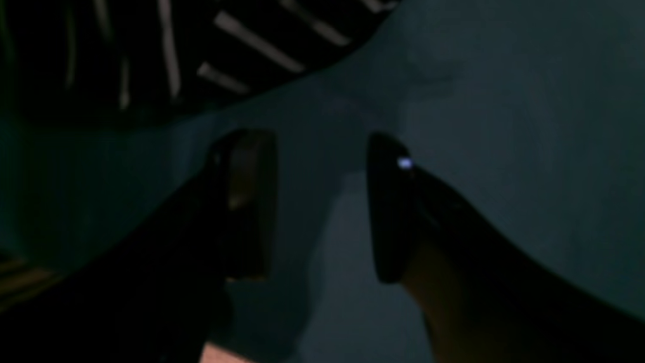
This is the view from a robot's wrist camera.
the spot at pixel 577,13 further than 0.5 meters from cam No.
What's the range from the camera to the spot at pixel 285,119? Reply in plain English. The range from the camera to the spot at pixel 285,119 is 0.208 meters.
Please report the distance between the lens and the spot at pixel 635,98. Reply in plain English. The estimated depth of the spot at pixel 635,98 from the camera is 0.259 meters.
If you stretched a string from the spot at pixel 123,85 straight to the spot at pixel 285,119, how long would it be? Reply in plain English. The distance of the spot at pixel 123,85 from the spot at pixel 285,119 is about 0.092 meters.
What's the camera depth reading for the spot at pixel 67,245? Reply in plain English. Seen from the camera, the spot at pixel 67,245 lies at a depth of 0.183 meters.
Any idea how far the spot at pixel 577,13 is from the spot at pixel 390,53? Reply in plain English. The distance from the spot at pixel 577,13 to the spot at pixel 390,53 is 0.153 meters.
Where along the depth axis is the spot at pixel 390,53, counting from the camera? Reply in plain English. The spot at pixel 390,53 is at a depth of 0.224 meters.
